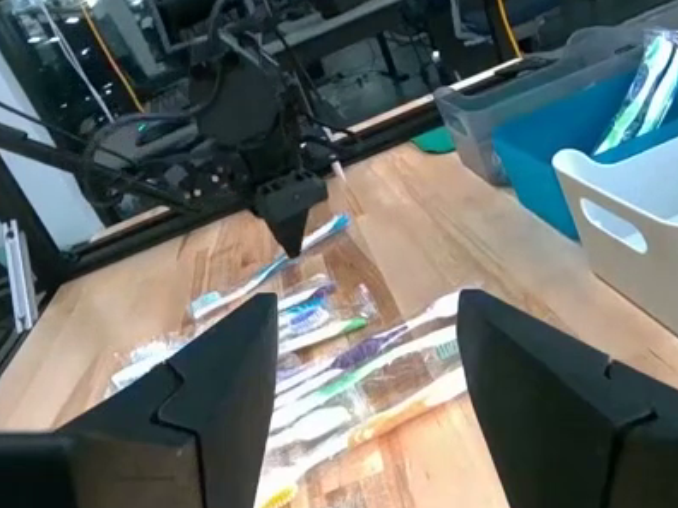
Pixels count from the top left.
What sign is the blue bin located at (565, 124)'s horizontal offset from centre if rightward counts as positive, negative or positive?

positive

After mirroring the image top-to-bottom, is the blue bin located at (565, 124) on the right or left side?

right

